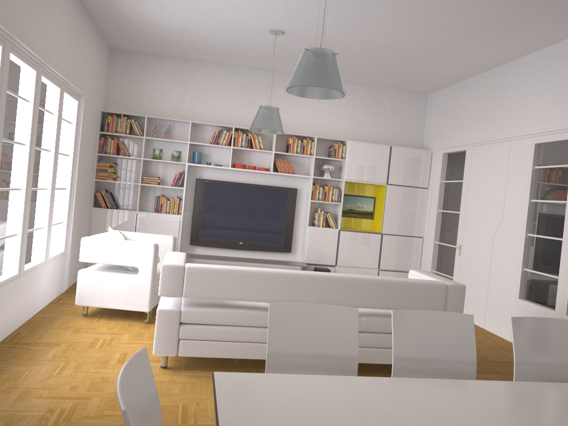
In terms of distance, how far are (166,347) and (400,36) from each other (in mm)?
4375

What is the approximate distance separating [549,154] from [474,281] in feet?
6.67

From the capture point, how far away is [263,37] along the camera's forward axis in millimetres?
6408

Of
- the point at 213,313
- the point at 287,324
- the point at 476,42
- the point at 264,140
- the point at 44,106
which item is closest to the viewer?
the point at 287,324

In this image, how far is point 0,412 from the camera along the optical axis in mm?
2978

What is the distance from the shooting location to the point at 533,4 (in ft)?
15.2

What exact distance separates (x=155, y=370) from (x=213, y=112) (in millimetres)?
4979

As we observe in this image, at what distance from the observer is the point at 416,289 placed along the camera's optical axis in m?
4.23

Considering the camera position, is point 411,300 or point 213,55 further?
point 213,55

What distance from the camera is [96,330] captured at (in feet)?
15.6

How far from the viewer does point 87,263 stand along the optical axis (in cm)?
739

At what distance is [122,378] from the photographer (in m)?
1.37

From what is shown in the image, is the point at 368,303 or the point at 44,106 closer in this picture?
the point at 368,303

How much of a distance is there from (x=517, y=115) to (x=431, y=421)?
5349mm

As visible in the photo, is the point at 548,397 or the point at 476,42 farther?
the point at 476,42

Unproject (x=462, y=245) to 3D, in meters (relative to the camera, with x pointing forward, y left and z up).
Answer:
(7.11, -2.58, -0.62)

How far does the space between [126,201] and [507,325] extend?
18.6ft

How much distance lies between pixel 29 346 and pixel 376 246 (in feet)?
18.0

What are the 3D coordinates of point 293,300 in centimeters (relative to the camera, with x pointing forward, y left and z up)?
(404, -8, -80)

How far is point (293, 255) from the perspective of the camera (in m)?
8.24

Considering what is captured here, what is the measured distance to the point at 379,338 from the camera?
13.7ft

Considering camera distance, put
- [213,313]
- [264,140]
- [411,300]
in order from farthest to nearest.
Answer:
1. [264,140]
2. [411,300]
3. [213,313]

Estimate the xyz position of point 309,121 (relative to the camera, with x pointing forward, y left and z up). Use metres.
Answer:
(8.30, -0.43, 1.37)
